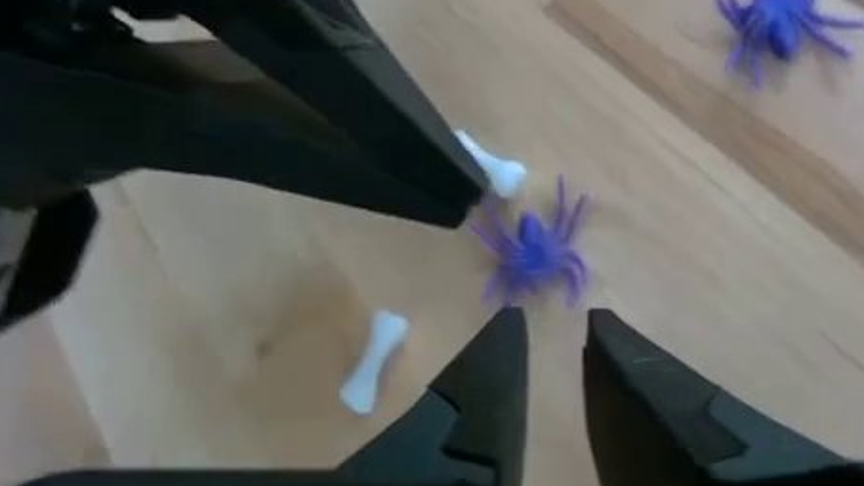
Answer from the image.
Sweeping right in the camera image, does the gripper travel away from or toward the white bone at pixel column 370, row 363? -> away from
To push the white bone at pixel column 370, row 363 closer to the purple spider at pixel column 533, row 248, which way in the camera image should the gripper shove it, left or right? -> right
